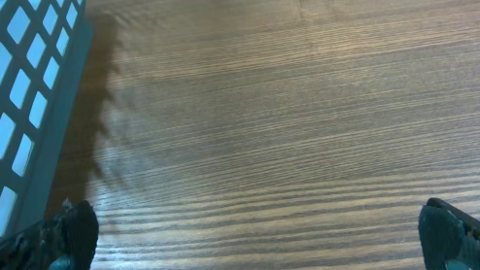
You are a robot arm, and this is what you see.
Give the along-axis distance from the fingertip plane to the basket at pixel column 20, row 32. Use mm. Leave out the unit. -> 140
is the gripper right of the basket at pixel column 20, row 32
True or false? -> true
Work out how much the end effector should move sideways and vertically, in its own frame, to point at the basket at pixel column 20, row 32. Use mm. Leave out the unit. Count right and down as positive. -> -162, -24
